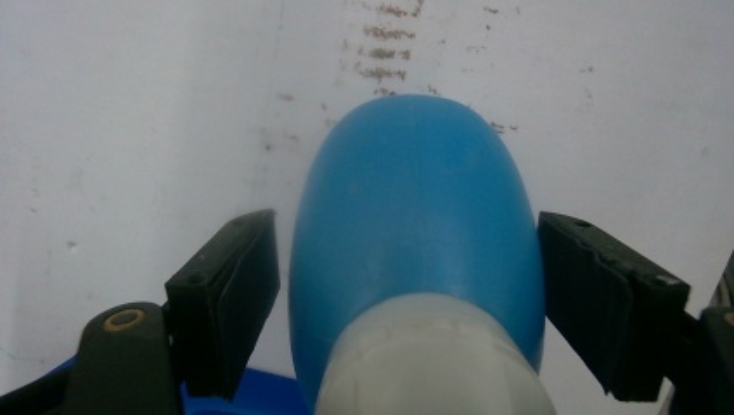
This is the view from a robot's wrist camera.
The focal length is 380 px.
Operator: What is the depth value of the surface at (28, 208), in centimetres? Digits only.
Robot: 24.3
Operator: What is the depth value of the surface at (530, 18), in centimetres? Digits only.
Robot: 20.9
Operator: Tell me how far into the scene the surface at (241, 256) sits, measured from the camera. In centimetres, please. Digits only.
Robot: 7.9
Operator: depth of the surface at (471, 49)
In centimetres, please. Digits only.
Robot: 21.4
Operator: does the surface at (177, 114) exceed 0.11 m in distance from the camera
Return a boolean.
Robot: True
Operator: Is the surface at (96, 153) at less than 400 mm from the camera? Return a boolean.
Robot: True
